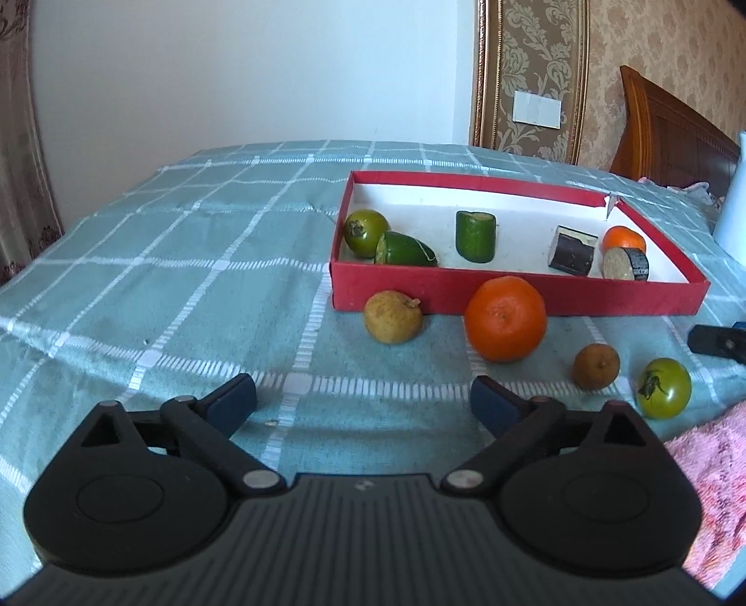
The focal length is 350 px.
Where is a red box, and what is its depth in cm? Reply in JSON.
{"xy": [435, 287], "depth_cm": 18.7}
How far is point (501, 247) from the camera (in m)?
0.274
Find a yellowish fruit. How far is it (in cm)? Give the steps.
Pixel: (393, 317)
Endpoints: (364, 322), (422, 312)
Apparent size = √((422 - 364)² + (322 - 312)²) = 59 px
Physical size ≈ 3.0 cm
Distance from the camera = focal length · physical size / apparent size = 350 · 3.0 / 59 = 17.8 cm
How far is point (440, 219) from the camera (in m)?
0.312
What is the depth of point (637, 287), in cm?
18.0
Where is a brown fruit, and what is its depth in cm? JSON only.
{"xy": [596, 367], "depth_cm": 14.2}
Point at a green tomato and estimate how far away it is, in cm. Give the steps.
Pixel: (365, 232)
Endpoints: (352, 252), (374, 210)
Apparent size = √((374 - 352)² + (252 - 210)²) = 47 px
Physical size ≈ 3.3 cm
Distance from the camera = focal length · physical size / apparent size = 350 · 3.3 / 47 = 24.6 cm
